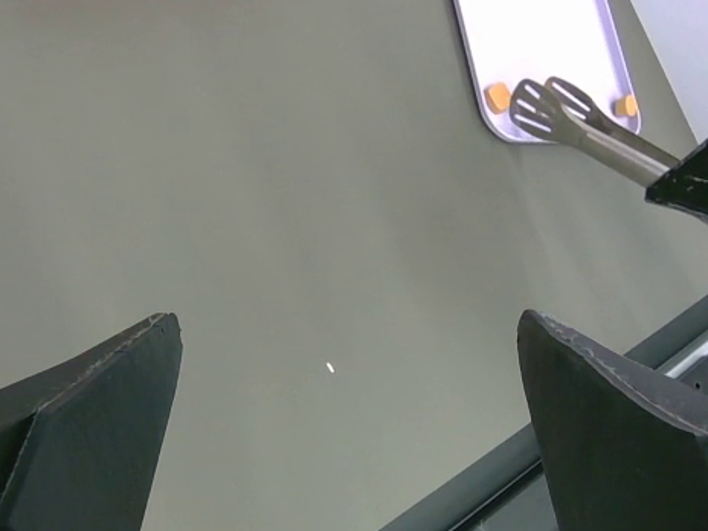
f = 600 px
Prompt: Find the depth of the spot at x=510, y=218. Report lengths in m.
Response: 0.546 metres.

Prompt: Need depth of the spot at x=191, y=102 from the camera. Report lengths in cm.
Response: 42.9 centimetres.

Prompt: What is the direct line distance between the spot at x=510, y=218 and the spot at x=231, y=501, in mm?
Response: 336 millimetres.

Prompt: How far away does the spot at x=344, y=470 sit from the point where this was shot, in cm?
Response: 42.5 centimetres.

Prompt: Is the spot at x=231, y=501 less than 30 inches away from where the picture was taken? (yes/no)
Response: Yes.

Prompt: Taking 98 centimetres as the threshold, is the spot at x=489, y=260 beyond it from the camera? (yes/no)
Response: No.

